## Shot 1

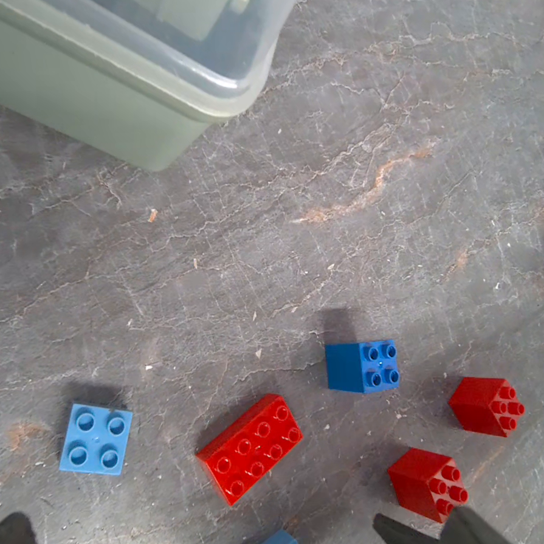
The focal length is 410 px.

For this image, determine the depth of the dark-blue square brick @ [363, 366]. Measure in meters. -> 0.276 m
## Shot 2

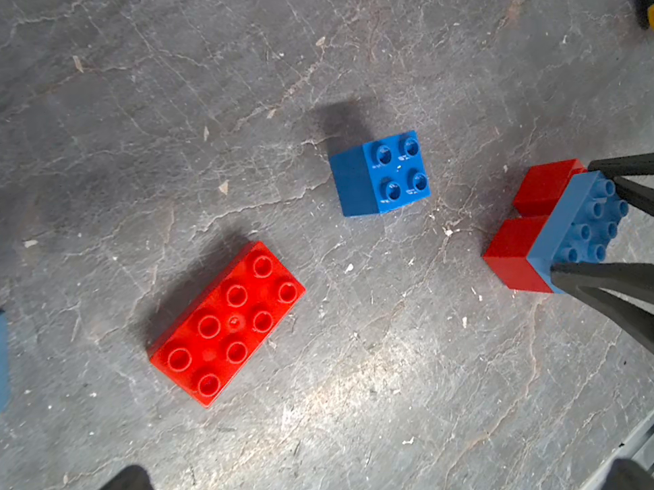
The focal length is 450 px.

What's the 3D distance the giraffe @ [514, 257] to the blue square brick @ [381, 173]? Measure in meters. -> 0.107 m
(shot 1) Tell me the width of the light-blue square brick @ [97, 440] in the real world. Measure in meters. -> 0.032 m
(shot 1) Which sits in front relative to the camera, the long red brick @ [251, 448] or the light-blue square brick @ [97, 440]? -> the light-blue square brick
